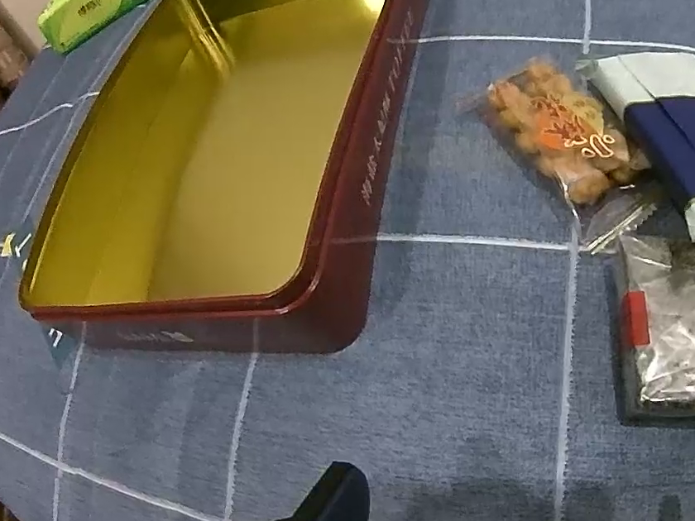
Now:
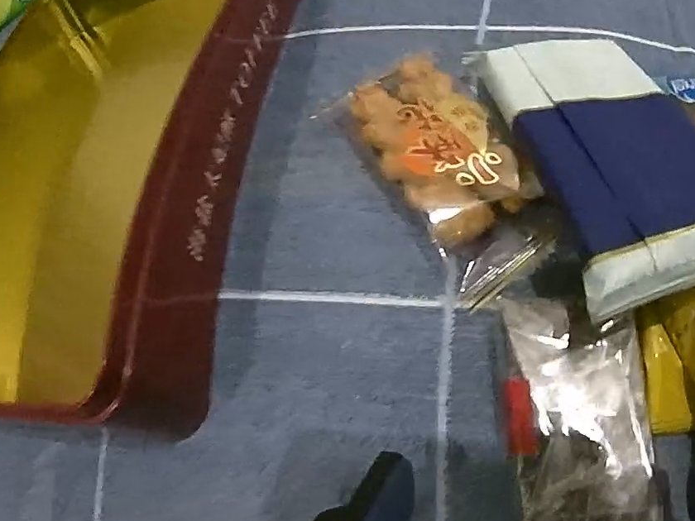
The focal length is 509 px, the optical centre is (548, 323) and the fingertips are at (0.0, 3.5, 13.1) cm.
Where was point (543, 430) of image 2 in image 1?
[654, 328]
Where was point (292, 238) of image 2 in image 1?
[442, 197]
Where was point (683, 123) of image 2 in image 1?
out of view
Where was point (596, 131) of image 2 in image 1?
[687, 118]
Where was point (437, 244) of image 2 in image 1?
[564, 203]
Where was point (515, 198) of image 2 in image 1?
[626, 169]
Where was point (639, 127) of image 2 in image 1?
out of view
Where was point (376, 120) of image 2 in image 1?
[512, 107]
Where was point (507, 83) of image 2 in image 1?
[616, 83]
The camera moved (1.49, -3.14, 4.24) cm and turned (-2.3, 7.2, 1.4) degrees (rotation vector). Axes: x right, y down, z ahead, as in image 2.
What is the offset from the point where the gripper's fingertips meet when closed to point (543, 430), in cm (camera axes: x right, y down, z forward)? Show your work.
Match in image 1: (654, 328)
Lens distortion: small
Corrected for the turn = (654, 328) rotated by (2.3, -7.2, -1.4) degrees = (589, 306)
Disparity in y = 306 − 430 = -124 px
Pixels from centre = 306 − 323 = -17 px
Depth = (focal length × move down − pixels from centre × move ahead) / disparity = (509 × (-3.14) − (-17) × 4.24) / (-124) = (-1598.26 − (-72.08)) / (-124) = -1526.18 / (-124) = 12.3 cm
Right of the camera = (x − centre x) × depth / focal length = (543 − 548) × 12.3 / 509 = -0.1 cm
Down from the camera = (y − centre y) × depth / focal length = (430 − 323) × 12.3 / 509 = 2.6 cm
From the fingertips = (right, down, depth) − fingertips = (-0.1, 2.6, 12.3) − (0.0, 3.5, 13.1) = (-0.1, -0.9, -0.8) cm
Is that point where the fingertips would close? maybe
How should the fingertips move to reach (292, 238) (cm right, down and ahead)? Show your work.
Match in image 1: (442, 197)
Lens distortion: too large to triangulate
Depth ≈ 15.5 cm
Right of the camera ≈ -8.7 cm
Down from the camera ≈ -2.9 cm
From the fingertips = (right, down, depth) − fingertips = (-8.7, -2.9, 15.5) − (0.0, 3.5, 13.1) = (-8.7, -6.4, 2.4) cm
Is that point where the fingertips would close? no
